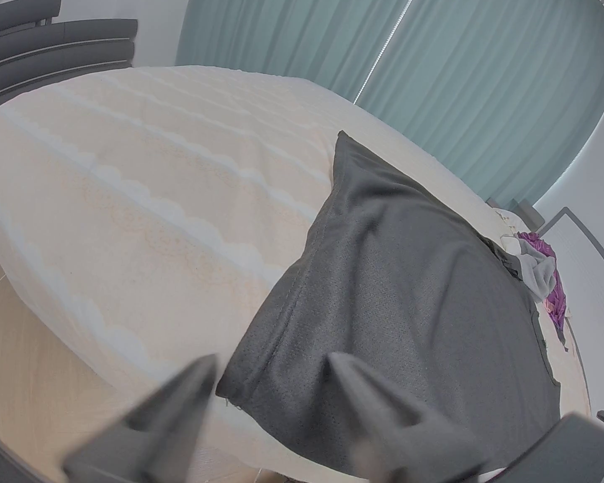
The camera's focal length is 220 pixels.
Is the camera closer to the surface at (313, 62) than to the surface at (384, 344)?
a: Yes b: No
b: No
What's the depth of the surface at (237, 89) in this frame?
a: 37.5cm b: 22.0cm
a: 37.5cm
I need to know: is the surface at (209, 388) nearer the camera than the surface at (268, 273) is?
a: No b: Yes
b: Yes
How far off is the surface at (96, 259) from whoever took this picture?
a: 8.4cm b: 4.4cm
a: 8.4cm
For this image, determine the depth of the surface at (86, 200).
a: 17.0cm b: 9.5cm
b: 9.5cm
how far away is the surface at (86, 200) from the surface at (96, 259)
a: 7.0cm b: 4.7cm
b: 4.7cm
